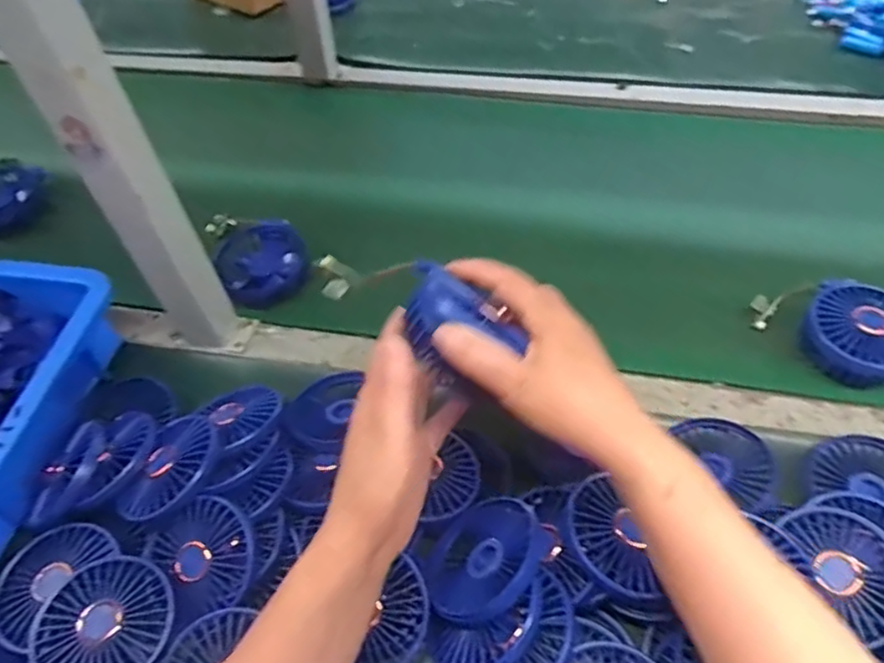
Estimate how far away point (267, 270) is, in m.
0.664
